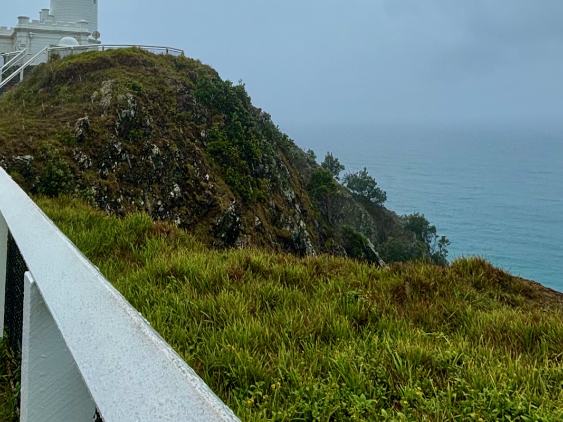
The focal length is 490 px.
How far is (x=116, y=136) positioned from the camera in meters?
19.7

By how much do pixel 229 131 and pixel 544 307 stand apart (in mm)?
23245

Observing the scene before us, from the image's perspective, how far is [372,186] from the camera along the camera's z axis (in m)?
64.7

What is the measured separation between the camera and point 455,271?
517 centimetres

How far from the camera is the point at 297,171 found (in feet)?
139

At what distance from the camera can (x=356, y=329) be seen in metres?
3.48

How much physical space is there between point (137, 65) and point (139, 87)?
3572mm

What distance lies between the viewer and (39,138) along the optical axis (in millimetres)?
16657

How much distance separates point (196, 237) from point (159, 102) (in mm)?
19645

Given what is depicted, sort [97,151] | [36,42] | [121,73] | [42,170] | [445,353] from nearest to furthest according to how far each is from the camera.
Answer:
1. [445,353]
2. [42,170]
3. [97,151]
4. [121,73]
5. [36,42]

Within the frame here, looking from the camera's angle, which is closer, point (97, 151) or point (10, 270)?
point (10, 270)

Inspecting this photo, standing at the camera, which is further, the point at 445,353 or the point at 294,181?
the point at 294,181

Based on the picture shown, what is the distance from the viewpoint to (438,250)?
64318 millimetres

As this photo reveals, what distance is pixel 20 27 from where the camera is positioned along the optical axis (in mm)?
34318

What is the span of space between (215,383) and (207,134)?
78.0 ft

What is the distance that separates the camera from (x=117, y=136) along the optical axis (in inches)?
782

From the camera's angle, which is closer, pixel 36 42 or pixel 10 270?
pixel 10 270

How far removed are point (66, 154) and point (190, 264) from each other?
14.8 meters

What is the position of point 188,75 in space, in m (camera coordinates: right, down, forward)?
(-5.61, -8.15, 28.19)

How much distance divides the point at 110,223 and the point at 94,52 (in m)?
24.7

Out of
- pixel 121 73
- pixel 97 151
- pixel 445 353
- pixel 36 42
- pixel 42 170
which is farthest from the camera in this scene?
pixel 36 42

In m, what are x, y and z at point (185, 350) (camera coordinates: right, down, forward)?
(-0.55, 0.76, 2.92)

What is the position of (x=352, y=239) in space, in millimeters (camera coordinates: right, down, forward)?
(5583, 1985, 40196)
